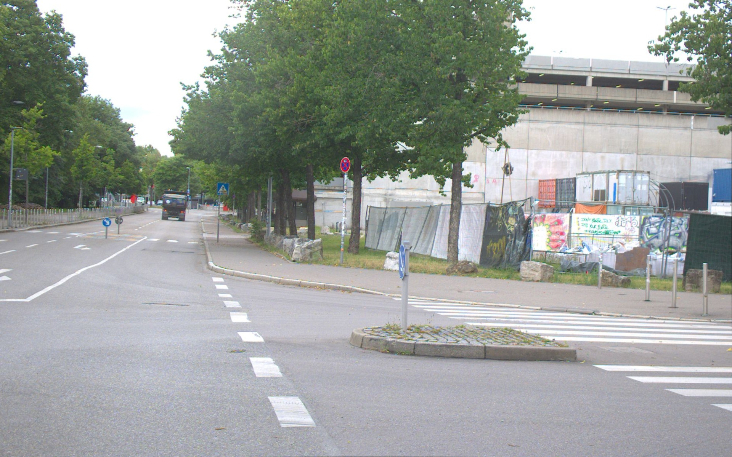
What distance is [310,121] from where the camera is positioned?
149 feet

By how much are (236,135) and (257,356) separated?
131 ft

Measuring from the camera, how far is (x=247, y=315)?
19.3m

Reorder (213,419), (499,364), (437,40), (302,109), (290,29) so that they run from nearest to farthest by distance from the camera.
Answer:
(213,419) < (499,364) < (437,40) < (302,109) < (290,29)

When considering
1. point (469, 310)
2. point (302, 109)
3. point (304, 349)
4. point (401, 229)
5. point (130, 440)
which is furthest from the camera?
point (401, 229)

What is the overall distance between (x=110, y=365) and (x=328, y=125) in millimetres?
30859

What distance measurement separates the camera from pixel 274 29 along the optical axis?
164ft

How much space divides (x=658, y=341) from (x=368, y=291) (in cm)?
995

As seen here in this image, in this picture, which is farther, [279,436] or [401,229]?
[401,229]

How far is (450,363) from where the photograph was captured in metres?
14.0

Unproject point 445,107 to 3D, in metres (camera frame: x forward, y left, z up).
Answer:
(36.65, -2.29, 3.25)

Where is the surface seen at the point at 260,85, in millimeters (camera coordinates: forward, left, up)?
(51333, 4028, 5403)

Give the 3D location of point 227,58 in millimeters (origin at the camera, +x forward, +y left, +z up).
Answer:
(53242, 5541, 6701)

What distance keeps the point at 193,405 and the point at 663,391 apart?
4.44 m

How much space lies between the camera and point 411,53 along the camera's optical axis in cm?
3527

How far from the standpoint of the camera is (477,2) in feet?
115

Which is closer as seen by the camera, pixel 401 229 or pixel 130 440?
pixel 130 440

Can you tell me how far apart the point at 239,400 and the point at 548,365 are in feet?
14.9

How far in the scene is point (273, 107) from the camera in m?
44.6

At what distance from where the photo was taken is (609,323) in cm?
2074

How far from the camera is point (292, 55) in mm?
52033

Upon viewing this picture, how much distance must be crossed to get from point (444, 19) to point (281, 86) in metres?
9.60

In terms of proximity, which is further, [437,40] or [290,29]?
[290,29]
